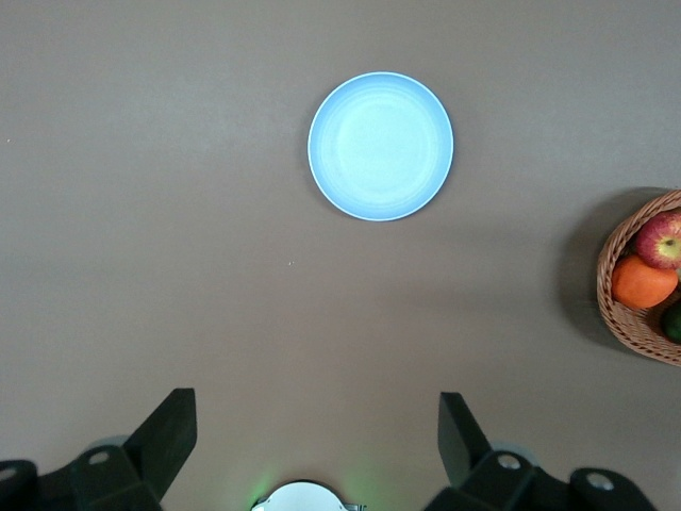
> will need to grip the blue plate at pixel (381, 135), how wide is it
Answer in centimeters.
19.7 centimeters.
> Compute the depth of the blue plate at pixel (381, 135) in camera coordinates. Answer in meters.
0.579 meters.
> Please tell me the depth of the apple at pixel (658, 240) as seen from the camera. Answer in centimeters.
50.8 centimeters.
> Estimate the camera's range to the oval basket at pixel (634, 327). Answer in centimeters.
60.1 centimeters.
